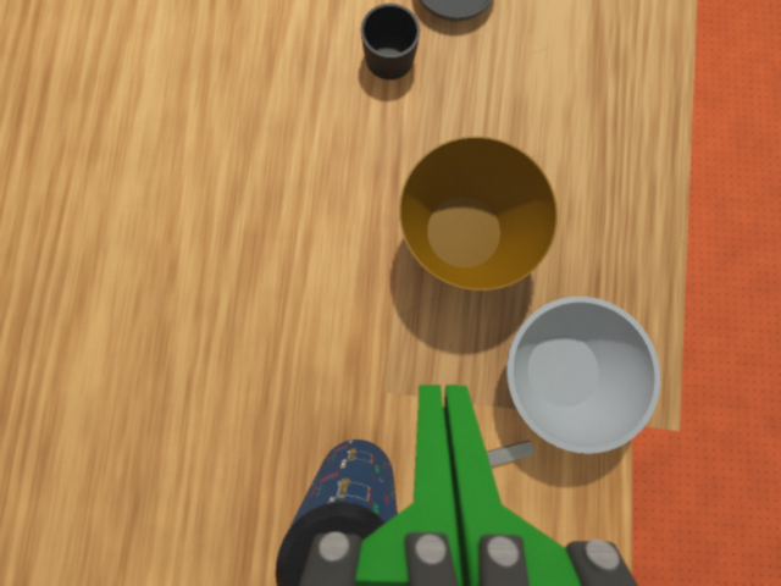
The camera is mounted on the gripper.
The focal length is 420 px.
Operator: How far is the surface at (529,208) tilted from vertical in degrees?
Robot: 26
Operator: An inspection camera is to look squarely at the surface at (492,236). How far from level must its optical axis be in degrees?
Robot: 90
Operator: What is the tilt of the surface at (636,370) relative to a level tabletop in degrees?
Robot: 61
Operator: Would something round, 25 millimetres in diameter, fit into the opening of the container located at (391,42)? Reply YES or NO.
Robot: YES
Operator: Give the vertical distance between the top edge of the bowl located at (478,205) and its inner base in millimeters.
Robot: 49
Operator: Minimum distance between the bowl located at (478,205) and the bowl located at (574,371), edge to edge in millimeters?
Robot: 26
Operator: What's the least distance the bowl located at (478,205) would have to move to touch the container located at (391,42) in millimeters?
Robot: 87
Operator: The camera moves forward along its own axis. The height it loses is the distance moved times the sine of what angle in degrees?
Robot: 82
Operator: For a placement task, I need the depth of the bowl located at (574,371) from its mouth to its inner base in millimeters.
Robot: 32
